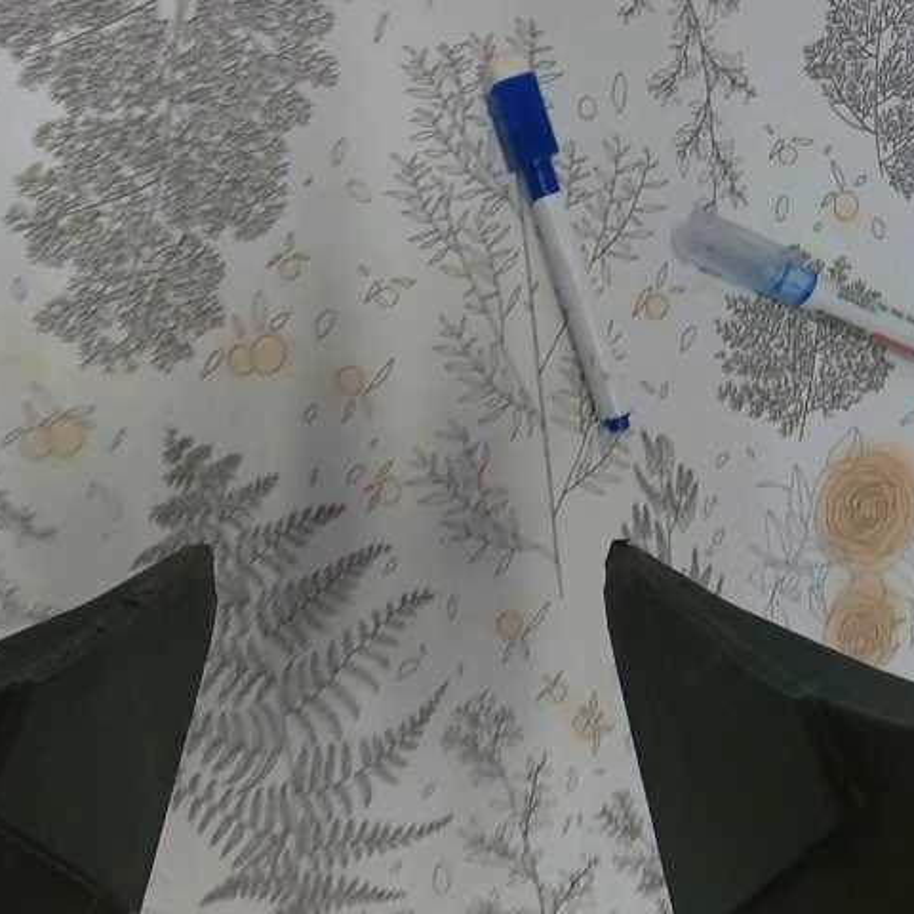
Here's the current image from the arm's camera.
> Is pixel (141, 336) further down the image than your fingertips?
no
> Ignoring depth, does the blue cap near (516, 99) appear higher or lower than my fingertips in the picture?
higher
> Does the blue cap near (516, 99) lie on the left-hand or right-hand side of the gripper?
right
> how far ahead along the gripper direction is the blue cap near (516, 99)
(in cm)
12.8
